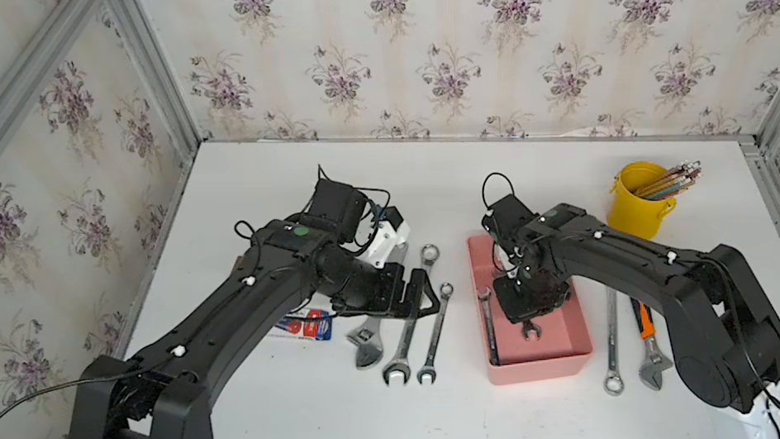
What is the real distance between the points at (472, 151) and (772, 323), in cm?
74.1
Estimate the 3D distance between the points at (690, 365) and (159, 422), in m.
0.451
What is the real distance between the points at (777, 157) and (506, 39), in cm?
63.2
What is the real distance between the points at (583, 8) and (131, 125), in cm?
82.2
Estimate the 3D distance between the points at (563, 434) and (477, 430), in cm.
12.3
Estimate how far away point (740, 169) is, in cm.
120.0
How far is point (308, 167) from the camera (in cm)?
126.5
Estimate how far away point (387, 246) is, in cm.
79.0
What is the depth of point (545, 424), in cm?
87.0
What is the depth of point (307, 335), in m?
0.941
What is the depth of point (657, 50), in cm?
112.3
